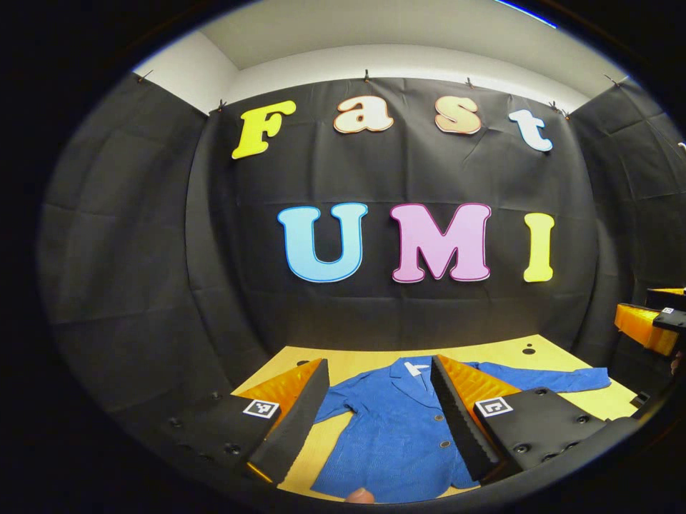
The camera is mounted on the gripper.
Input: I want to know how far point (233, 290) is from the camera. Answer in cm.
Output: around 94.7 centimetres
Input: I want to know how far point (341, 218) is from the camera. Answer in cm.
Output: around 82.0 centimetres
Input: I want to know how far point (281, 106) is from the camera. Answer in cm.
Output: around 84.0 centimetres
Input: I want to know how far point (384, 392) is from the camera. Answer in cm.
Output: around 54.4 centimetres
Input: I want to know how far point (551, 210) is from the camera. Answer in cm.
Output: around 61.3 centimetres
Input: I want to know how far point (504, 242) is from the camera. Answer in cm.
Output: around 68.8 centimetres
